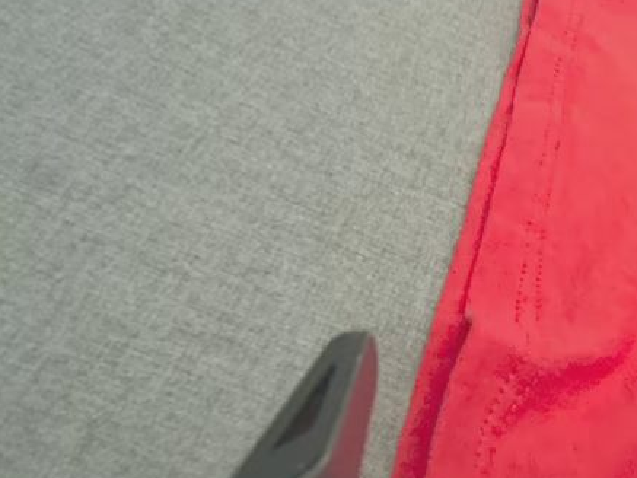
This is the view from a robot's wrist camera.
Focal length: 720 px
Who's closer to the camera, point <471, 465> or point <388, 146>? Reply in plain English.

It looks like point <471, 465> is nearer.

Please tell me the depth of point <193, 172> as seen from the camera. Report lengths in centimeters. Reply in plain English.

About 17.3cm.

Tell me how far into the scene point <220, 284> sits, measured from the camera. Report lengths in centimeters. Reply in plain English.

15.4cm or so.

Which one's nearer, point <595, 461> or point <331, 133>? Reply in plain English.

Point <595, 461> is nearer the lens.

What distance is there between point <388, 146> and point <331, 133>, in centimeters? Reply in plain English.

About 1.5cm.

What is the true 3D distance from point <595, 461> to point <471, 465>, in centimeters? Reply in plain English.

Around 2.9cm.

